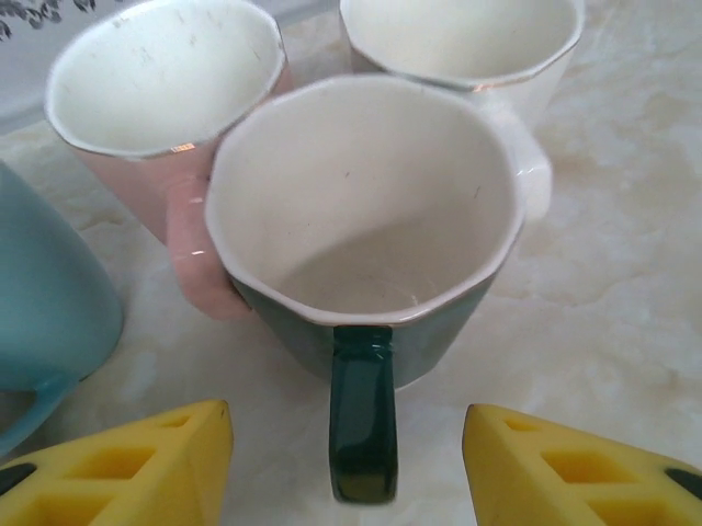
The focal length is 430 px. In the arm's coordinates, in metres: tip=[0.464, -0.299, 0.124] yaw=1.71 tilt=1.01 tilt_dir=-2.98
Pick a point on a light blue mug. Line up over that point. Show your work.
Light blue mug: at (49, 297)
Spot straight below the gripper: (348, 428)
Error right in the picture ≈ -0.112 m
Error up in the picture ≈ 0.054 m
Picture right, in the arm's axes = (cos(yaw), sin(yaw)) = (cos(1.71), sin(1.71)) = (-0.139, 0.990)
Picture up, in the arm's axes = (-sin(yaw), cos(yaw)) = (-0.990, -0.139)
Move = error right · picture right + error up · picture up = -0.112 · (-0.139, 0.990) + 0.054 · (-0.990, -0.139) = (-0.038, -0.118) m
Goal = tip + move = (0.464, -0.299) + (-0.038, -0.118) = (0.426, -0.417) m
Length of the move = √((-0.038)² + (-0.118)²) = 0.124 m
Already lined up (within 0.02 m)? 0.124 ≥ 0.02, so no
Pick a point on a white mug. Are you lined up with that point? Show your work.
White mug: at (466, 49)
Spot straight below the gripper: (348, 428)
Error right in the picture ≈ 0.051 m
Error up in the picture ≈ 0.157 m
Picture right, in the arm's axes = (cos(yaw), sin(yaw)) = (cos(1.71), sin(1.71)) = (-0.139, 0.990)
Picture up, in the arm's axes = (-sin(yaw), cos(yaw)) = (-0.990, -0.139)
Move = error right · picture right + error up · picture up = 0.051 · (-0.139, 0.990) + 0.157 · (-0.990, -0.139) = (-0.163, 0.029) m
Goal = tip + move = (0.464, -0.299) + (-0.163, 0.029) = (0.301, -0.270) m
Length of the move = √((-0.163)² + 0.029²) = 0.166 m
Lined up (within 0.02 m)? 0.166 ≥ 0.02, so no
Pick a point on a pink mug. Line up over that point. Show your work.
Pink mug: at (155, 104)
Spot straight below the gripper: (348, 428)
Error right in the picture ≈ -0.076 m
Error up in the picture ≈ 0.123 m
Picture right, in the arm's axes = (cos(yaw), sin(yaw)) = (cos(1.71), sin(1.71)) = (-0.139, 0.990)
Picture up, in the arm's axes = (-sin(yaw), cos(yaw)) = (-0.990, -0.139)
Move = error right · picture right + error up · picture up = -0.076 · (-0.139, 0.990) + 0.123 · (-0.990, -0.139) = (-0.111, -0.092) m
Goal = tip + move = (0.464, -0.299) + (-0.111, -0.092) = (0.353, -0.391) m
Length of the move = √((-0.111)² + (-0.092)²) = 0.144 m
Already lined up (within 0.02 m)? 0.144 ≥ 0.02, so no
